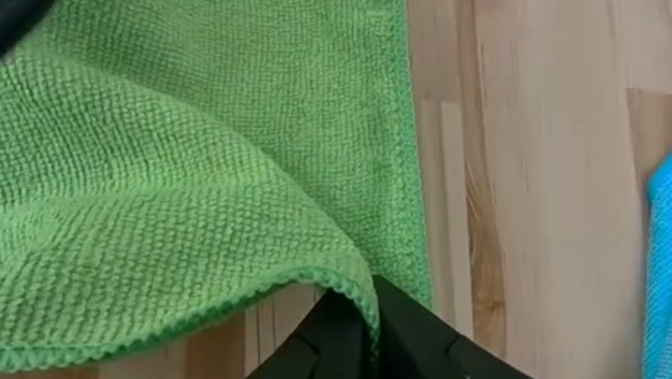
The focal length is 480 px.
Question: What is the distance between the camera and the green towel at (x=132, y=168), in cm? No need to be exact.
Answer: Approximately 12 centimeters.

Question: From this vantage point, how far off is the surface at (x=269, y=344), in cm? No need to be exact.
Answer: Roughly 15 centimeters from the viewpoint.

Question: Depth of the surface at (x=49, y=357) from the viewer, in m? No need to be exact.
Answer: Its depth is about 0.09 meters.

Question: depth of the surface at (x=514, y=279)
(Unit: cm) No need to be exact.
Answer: Approximately 19 centimeters.

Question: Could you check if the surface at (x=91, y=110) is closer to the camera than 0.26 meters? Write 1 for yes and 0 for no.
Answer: 1

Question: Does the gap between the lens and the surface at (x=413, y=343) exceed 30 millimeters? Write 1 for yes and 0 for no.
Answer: 1

